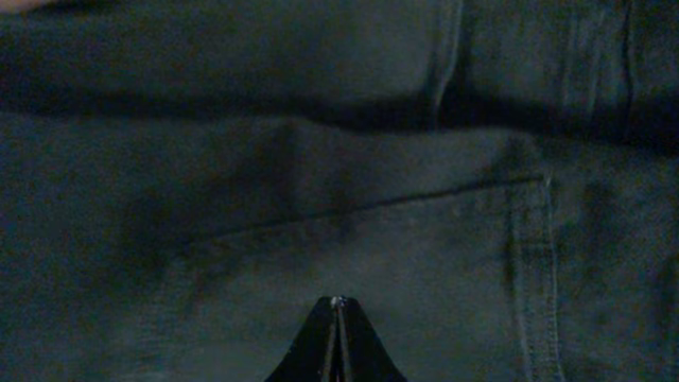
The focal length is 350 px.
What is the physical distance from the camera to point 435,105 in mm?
154

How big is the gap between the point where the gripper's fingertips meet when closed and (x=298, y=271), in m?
0.063

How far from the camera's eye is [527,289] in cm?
14.7

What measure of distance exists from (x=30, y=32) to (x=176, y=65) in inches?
3.14

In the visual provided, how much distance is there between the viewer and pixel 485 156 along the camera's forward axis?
0.150m

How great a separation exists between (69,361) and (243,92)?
151 millimetres

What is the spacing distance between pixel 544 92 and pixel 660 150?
2.10 inches

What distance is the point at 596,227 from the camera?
0.146m

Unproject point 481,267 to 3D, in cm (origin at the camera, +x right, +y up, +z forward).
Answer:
(6.3, -3.4, 14.9)

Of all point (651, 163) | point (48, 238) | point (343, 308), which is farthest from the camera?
point (48, 238)

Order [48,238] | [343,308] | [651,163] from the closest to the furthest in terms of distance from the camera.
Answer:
[343,308] < [651,163] < [48,238]

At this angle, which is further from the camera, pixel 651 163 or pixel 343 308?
pixel 651 163

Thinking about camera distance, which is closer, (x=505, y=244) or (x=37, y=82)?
(x=505, y=244)

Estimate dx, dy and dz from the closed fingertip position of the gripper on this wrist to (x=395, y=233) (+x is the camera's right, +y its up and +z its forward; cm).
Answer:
(2.6, 1.5, 5.8)

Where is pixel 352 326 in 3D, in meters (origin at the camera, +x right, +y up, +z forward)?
(0.003, -0.029, 0.073)

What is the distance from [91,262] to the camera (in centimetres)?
16.3

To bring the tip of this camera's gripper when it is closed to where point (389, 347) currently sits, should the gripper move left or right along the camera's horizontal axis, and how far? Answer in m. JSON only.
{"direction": "right", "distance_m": 0.023}

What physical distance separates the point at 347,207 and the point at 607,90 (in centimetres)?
12.5

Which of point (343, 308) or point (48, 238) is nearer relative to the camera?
point (343, 308)

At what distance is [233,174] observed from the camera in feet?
0.525

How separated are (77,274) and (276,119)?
121 mm

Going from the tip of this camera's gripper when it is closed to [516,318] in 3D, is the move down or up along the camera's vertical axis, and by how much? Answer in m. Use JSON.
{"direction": "down", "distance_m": 0.021}

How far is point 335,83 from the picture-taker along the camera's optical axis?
15.8 cm

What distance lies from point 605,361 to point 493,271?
2.30 inches

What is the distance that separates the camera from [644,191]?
0.144m

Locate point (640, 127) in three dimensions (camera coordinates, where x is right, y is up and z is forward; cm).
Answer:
(13.1, 2.7, 14.7)

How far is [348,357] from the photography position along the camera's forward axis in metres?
0.062
